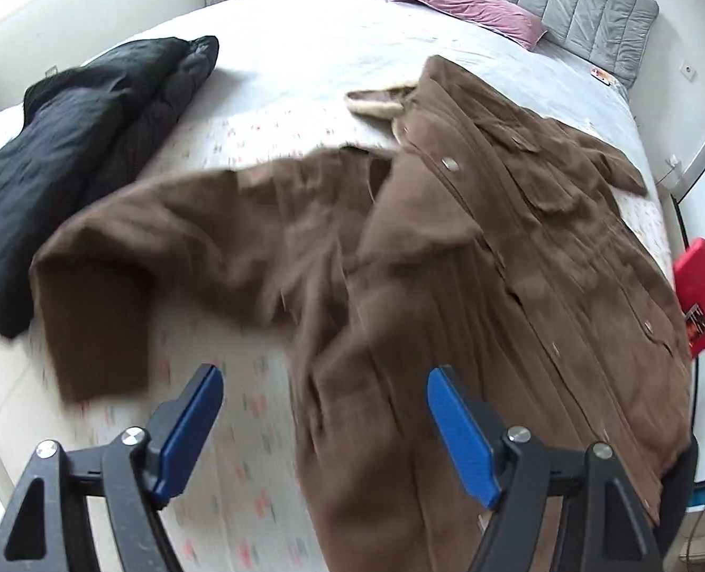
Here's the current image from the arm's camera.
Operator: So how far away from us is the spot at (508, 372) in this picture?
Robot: approximately 0.233 m
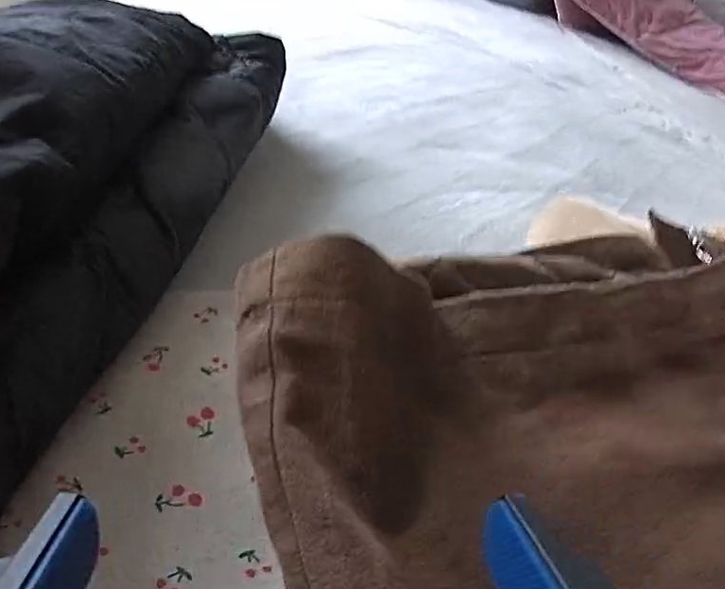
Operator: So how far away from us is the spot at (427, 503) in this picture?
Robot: approximately 0.198 m
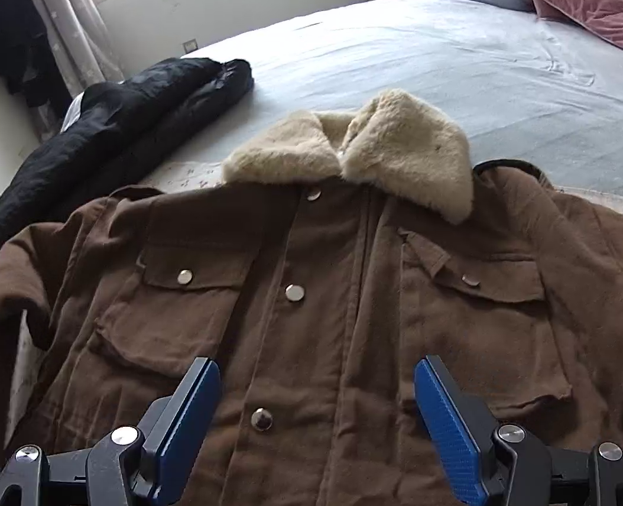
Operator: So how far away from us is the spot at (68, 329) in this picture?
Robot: approximately 0.304 m
